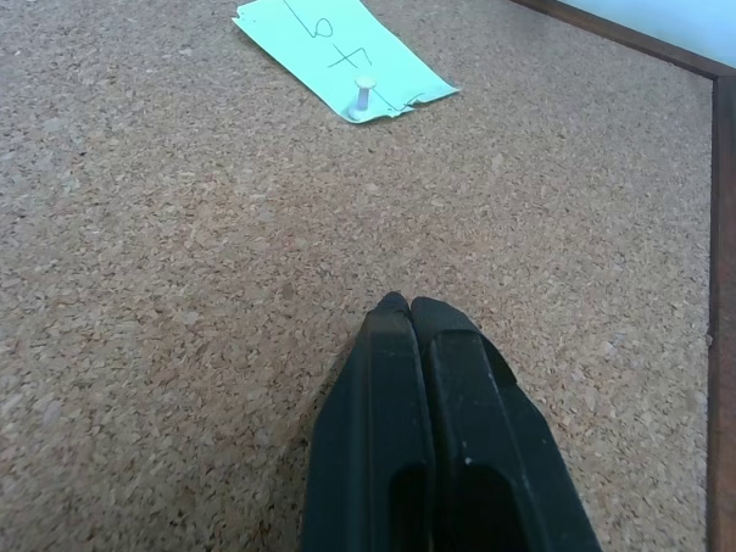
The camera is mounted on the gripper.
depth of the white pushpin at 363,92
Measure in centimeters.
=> Approximately 14.9 centimeters
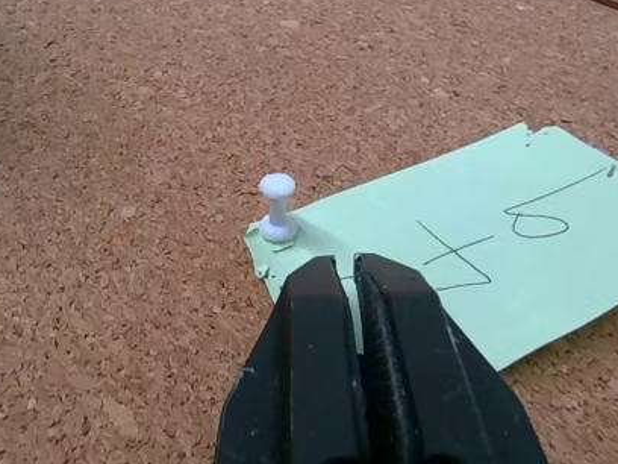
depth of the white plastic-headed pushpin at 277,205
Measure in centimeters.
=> Approximately 11.4 centimeters
